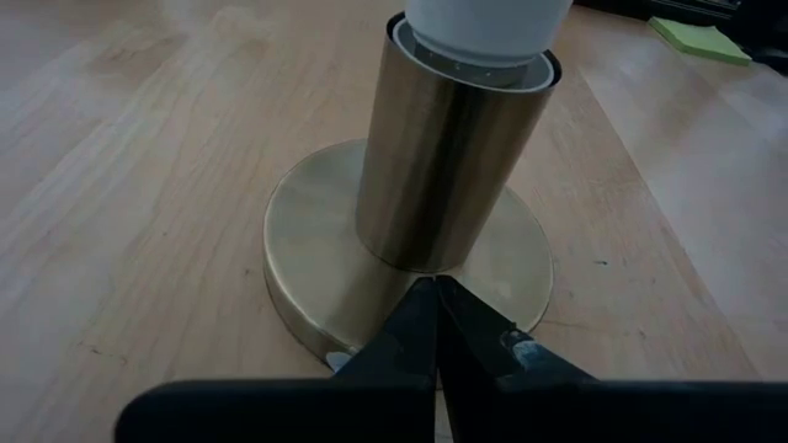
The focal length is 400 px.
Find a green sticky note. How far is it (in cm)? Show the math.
Position in the image: (699, 36)
Endpoints: (653, 29), (740, 49)
Size in the image = √((740 − 653)² + (49 − 29)²) = 89 px
Real size ≈ 9.9 cm
Distance = focal length × real size ÷ size in the image = 400 × 9.9 ÷ 89 = 44.5 cm
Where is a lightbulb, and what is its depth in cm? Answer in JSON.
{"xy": [485, 25], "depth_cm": 8.2}
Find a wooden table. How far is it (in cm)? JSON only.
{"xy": [136, 160], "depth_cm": 16.9}
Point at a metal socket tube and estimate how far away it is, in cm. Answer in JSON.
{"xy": [450, 160], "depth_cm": 9.7}
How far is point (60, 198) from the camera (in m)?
0.149
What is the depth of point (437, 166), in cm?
9.9
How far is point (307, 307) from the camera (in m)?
0.112
